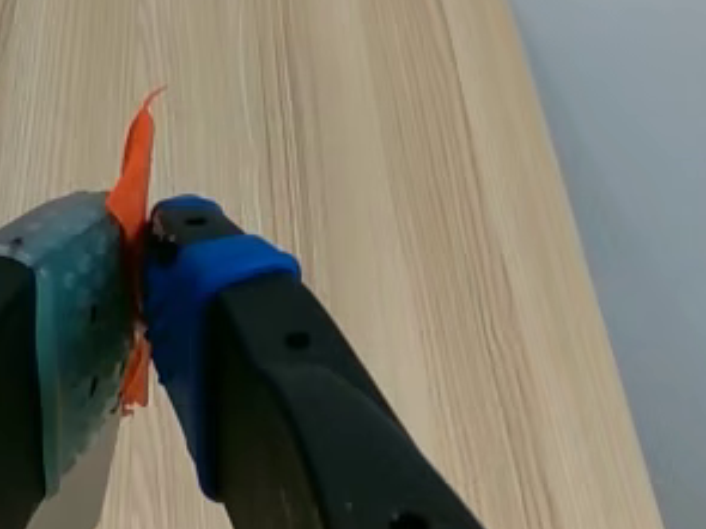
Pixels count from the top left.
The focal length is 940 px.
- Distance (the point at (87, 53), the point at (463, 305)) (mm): 271
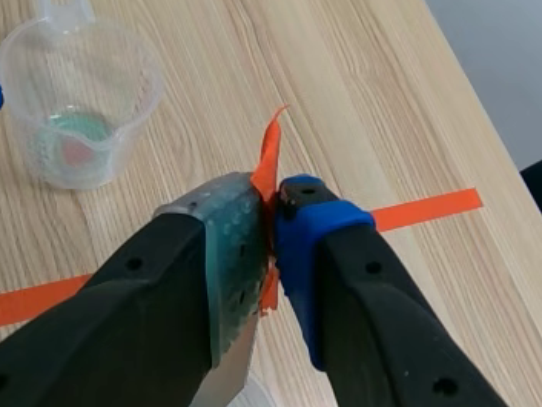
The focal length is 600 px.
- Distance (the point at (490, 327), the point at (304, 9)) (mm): 338
